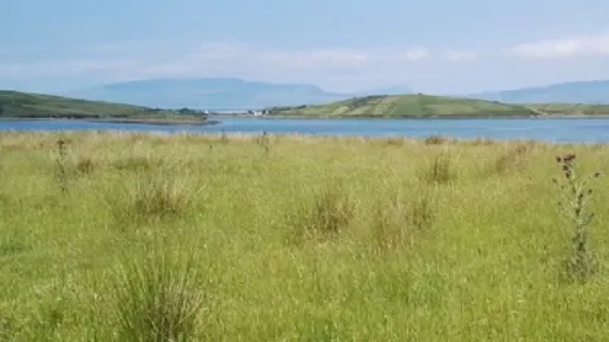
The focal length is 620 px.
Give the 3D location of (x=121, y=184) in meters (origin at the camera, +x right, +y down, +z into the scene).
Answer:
(-3.69, 0.26, 12.84)

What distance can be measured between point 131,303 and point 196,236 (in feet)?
10.5

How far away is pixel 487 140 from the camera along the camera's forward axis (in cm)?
2898

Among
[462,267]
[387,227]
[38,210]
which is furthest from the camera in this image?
[38,210]

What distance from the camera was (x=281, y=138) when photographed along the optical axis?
30.6 m

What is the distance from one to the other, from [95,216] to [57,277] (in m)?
3.62

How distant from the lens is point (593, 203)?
31.9ft

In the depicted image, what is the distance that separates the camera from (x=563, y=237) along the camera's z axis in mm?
7271

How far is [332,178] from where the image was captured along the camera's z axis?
13.5 meters

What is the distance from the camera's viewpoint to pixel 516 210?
30.0ft

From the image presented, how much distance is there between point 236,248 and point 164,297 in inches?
105

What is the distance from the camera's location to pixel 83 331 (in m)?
4.93

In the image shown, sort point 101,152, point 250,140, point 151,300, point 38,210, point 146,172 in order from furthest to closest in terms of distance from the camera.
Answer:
point 250,140 > point 101,152 > point 146,172 > point 38,210 > point 151,300

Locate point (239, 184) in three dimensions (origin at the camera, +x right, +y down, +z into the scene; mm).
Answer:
(-1382, 278, 13398)

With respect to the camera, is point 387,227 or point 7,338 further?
point 387,227

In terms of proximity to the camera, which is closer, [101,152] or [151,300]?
[151,300]

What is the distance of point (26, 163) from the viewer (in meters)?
18.3

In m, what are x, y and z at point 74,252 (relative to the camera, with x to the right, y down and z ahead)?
(-2.75, 0.98, 7.68)

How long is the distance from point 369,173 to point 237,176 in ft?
10.4

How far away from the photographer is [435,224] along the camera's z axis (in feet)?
27.2

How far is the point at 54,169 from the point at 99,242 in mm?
9470

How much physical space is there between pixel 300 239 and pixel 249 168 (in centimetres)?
931

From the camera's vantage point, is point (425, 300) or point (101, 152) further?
point (101, 152)
